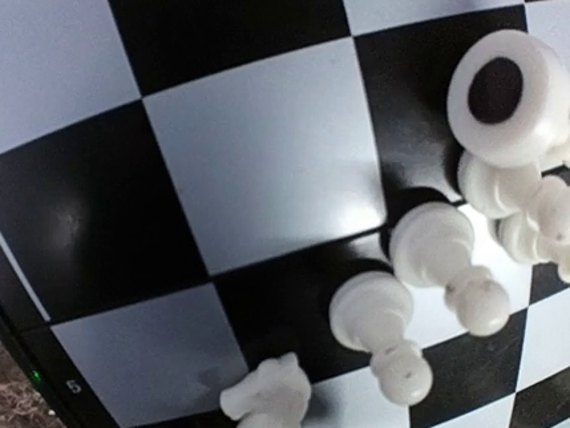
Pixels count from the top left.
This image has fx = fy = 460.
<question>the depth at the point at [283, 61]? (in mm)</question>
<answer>Maybe 63 mm.</answer>
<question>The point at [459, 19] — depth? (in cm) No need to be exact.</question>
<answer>The camera is 6 cm from the point at [459, 19].</answer>
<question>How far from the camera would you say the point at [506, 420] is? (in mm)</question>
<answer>113 mm, roughly.</answer>
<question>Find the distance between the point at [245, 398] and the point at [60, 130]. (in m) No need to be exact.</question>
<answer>0.06 m or so.</answer>
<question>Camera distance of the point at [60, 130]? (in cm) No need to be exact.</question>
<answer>It's about 6 cm away.</answer>
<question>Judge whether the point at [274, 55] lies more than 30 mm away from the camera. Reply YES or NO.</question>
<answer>YES.</answer>
